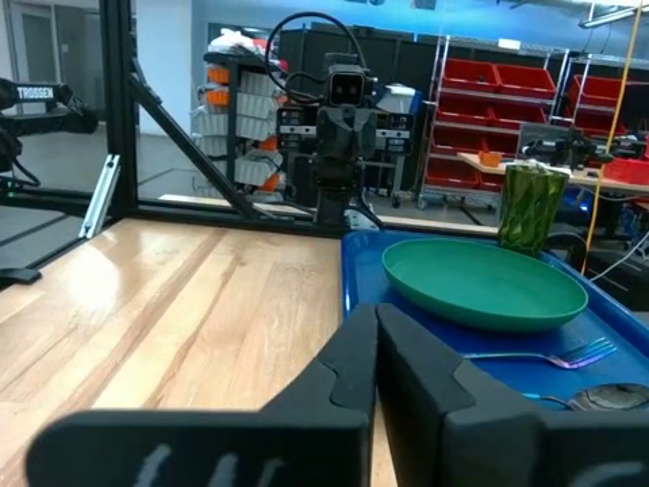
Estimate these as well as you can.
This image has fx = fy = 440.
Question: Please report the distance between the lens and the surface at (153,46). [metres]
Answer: Around 4.610 metres.

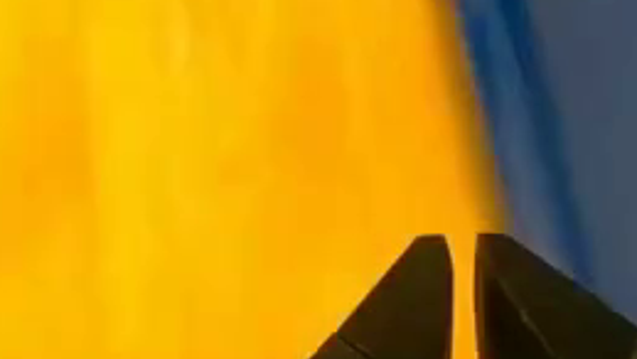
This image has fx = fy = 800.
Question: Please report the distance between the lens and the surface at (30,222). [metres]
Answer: Around 0.197 metres.

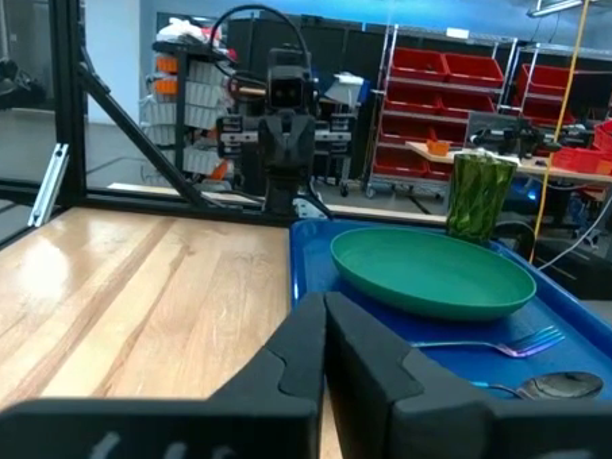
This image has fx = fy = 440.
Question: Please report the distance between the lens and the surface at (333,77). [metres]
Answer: Around 3.827 metres.

